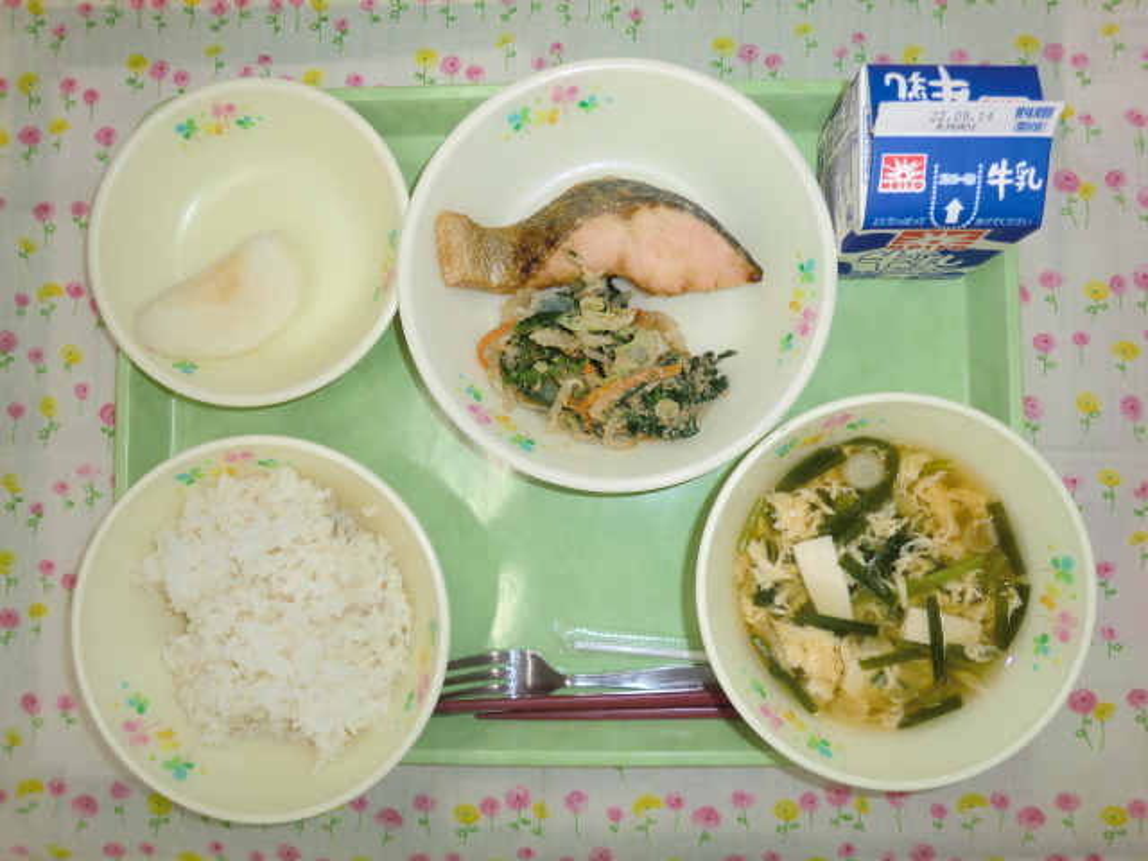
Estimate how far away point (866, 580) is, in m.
0.291
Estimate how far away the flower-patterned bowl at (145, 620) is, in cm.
31.2
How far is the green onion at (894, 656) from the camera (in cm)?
29.3
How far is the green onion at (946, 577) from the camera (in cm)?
31.1
